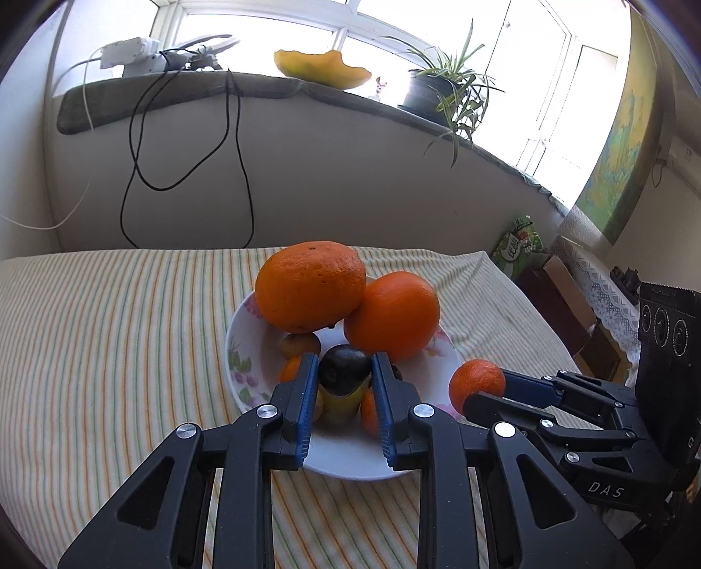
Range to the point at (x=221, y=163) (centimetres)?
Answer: 35.5 cm.
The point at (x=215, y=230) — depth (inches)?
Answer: 16.9 in.
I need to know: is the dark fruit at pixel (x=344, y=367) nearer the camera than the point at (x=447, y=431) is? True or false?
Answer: False.
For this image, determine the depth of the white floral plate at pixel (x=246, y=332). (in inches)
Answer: 6.7 in.
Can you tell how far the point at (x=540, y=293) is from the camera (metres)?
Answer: 0.666 m.
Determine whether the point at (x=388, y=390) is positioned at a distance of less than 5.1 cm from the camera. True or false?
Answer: False.
